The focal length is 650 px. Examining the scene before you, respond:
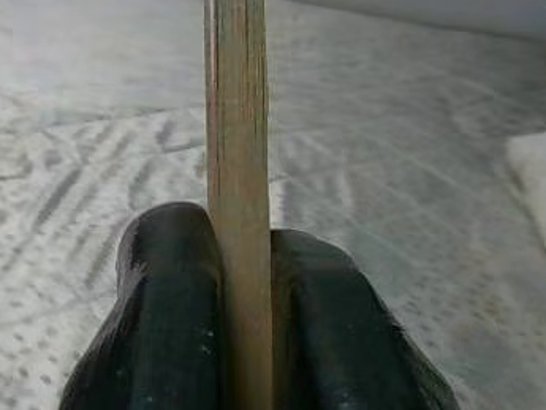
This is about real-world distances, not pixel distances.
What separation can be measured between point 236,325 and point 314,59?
106.7 cm

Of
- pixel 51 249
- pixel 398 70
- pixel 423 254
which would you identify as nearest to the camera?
pixel 51 249

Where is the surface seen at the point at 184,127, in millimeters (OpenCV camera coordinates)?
(-108, -94, 776)

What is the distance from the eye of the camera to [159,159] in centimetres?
69.5

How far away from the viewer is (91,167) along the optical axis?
650mm

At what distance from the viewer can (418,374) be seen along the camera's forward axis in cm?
6.7

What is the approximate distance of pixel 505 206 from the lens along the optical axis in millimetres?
764

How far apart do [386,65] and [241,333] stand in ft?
3.697

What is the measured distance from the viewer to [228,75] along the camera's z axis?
0.308 ft

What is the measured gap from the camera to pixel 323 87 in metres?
0.991

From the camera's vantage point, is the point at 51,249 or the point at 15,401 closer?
the point at 15,401

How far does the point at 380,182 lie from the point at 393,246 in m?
0.133

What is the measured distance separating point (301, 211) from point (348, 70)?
50.4 cm

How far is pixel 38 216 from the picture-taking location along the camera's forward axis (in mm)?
558

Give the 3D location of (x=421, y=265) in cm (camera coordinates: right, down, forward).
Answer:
(13.5, 5.6, 61.8)

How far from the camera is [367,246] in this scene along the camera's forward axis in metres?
0.625

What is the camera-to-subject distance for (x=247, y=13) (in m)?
0.095

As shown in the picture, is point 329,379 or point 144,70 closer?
point 329,379

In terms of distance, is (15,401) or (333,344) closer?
(333,344)

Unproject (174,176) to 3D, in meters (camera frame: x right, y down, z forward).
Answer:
(-0.103, -0.030, 0.667)

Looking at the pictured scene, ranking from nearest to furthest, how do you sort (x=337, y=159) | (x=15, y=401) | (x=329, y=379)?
(x=329, y=379) → (x=15, y=401) → (x=337, y=159)

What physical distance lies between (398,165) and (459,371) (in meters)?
0.346

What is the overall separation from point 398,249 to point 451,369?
15.7 centimetres
